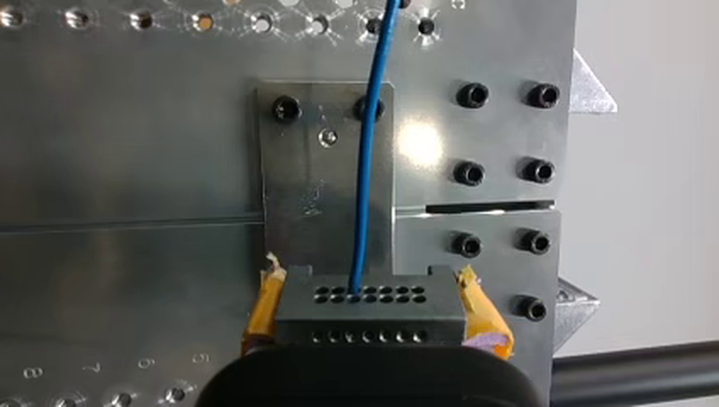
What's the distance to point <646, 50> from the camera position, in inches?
The depth is 9.5 inches.
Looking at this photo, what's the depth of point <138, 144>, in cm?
Close to 18.1 centimeters.
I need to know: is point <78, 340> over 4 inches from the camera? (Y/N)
Y
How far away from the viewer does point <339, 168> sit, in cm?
Approximately 19.1 centimeters.
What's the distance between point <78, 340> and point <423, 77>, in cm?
That's roughly 16.2 centimeters.
